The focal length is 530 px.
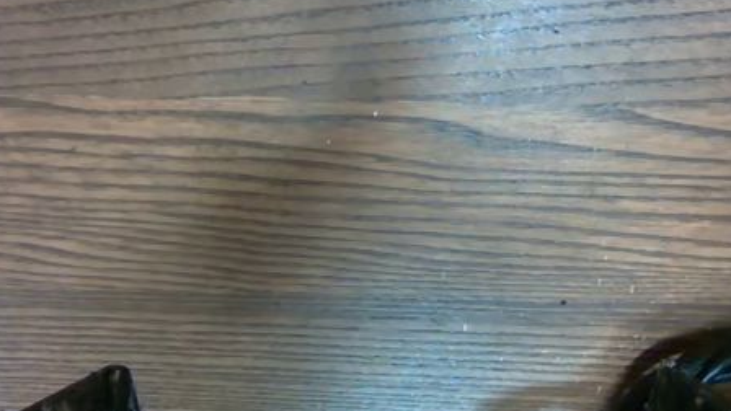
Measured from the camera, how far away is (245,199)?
0.649 feet

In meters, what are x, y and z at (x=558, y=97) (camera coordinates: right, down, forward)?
(0.068, -0.038, 0.183)

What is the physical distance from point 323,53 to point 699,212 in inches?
5.83

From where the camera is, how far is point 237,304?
207 millimetres

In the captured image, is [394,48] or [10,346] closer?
[394,48]

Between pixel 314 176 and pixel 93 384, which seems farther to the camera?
pixel 314 176

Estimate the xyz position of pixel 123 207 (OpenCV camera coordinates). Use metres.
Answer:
(-0.089, 0.001, 0.202)

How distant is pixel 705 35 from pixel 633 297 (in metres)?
0.098

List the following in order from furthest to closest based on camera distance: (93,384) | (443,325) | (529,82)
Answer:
(443,325), (529,82), (93,384)

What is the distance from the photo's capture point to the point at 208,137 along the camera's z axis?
194 millimetres

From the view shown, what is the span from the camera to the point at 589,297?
0.645ft

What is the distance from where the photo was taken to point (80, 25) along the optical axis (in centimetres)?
18.9

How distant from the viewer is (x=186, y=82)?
0.625ft

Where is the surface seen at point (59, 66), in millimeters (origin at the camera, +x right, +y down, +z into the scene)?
(-107, -49, 193)

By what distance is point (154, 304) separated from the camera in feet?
0.686

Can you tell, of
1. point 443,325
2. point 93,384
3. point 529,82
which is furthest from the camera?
point 443,325

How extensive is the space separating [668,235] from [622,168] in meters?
0.032

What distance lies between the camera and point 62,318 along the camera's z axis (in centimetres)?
21.3

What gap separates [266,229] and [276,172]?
2.2 centimetres

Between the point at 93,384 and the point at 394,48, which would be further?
the point at 394,48

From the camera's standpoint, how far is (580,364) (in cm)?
20.3

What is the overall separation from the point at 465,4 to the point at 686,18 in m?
0.076

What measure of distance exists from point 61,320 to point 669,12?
0.252 meters
